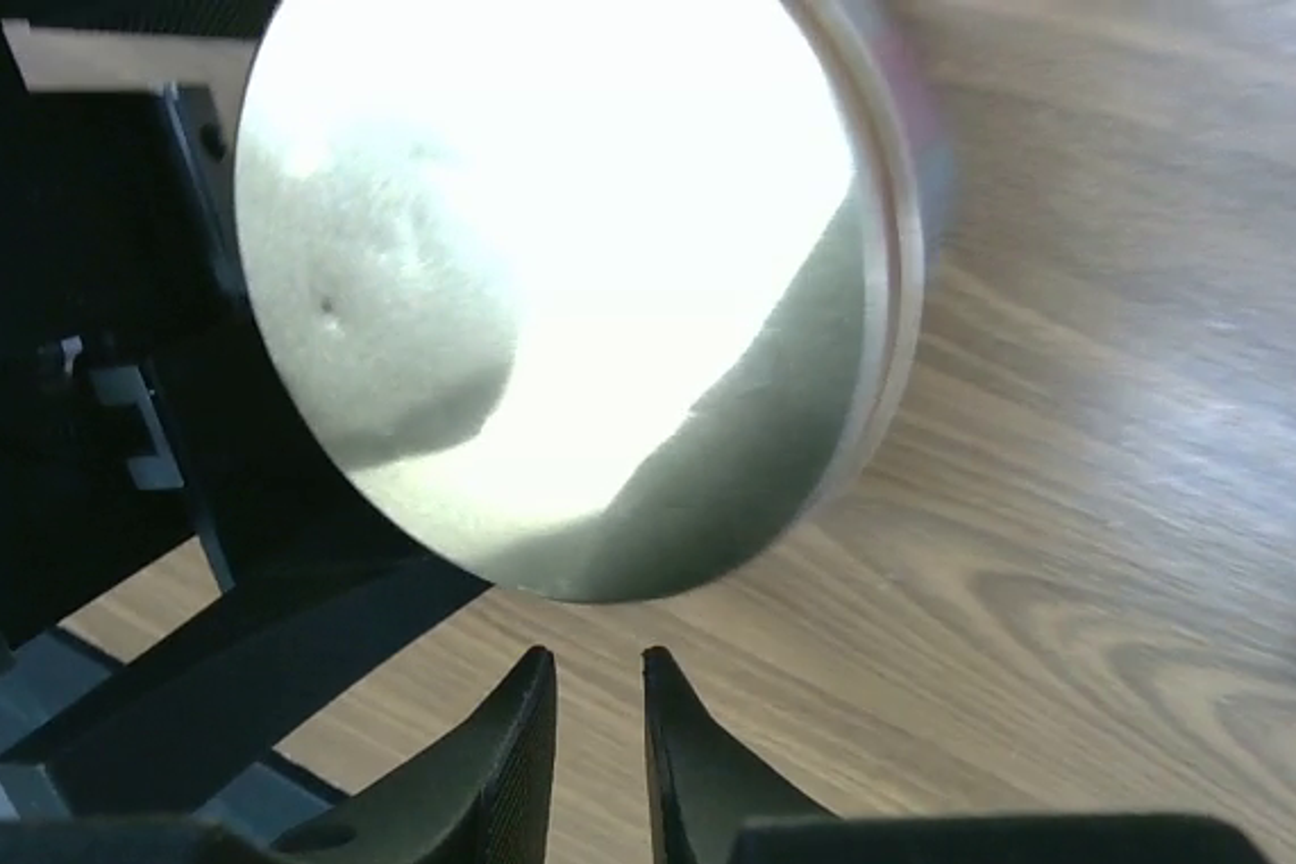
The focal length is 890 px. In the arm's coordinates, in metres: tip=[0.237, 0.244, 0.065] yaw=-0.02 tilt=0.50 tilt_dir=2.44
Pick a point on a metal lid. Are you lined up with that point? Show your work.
Metal lid: pixel (559, 239)
Where the gripper would land: (700, 517)
Offset right in the picture: about 0.005 m (measured parallel to the ground, though from here the point appears left of the landing spot)
Offset up in the picture: about 0.073 m
Picture right, in the arm's axes = (cos(yaw), sin(yaw)) = (cos(-0.02), sin(-0.02)) = (1.000, -0.020)
Picture up, in the arm's axes = (-sin(yaw), cos(yaw)) = (0.020, 1.000)
Move = offset right * picture right + offset up * picture up = 0.005 * (1.000, -0.020) + 0.073 * (0.020, 1.000) = (0.006, 0.073) m
New position = tip + move = (0.237, 0.244) + (0.006, 0.073) = (0.243, 0.317) m
Length of the move = sqrt(0.006^2 + 0.073^2) = 0.073 m
Lined up (within 0.02 m)? 0.073 >= 0.02, so no
